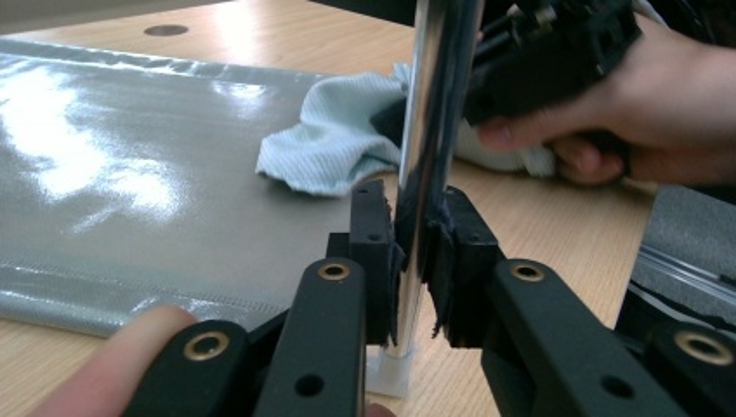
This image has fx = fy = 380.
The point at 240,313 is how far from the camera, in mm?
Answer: 156
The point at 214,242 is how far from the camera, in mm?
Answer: 186
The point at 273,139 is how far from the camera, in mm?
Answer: 240
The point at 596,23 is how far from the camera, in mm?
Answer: 162
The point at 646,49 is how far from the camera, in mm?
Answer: 176
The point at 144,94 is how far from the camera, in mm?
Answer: 307
